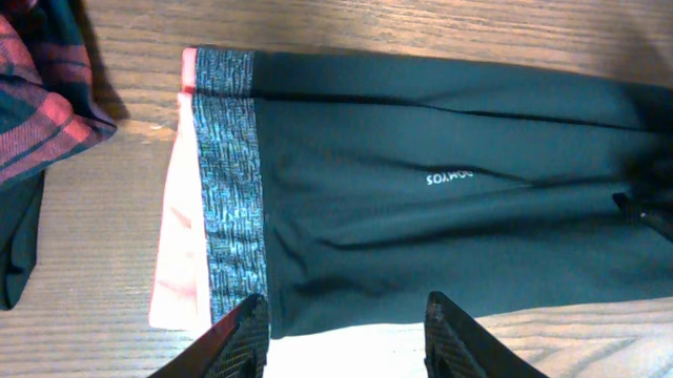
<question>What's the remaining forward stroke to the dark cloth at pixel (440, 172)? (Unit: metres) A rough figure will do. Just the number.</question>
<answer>0.17</answer>
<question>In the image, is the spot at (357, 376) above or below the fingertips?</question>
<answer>below</answer>
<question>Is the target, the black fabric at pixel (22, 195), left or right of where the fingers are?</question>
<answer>left</answer>
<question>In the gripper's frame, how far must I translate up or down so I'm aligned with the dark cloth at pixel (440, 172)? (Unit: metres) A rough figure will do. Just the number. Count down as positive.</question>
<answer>0.03</answer>
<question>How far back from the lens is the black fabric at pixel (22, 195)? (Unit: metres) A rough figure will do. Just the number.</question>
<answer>0.21</answer>
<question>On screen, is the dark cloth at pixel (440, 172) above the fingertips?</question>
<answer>yes</answer>
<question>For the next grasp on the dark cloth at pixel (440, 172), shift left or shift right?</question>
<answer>right</answer>
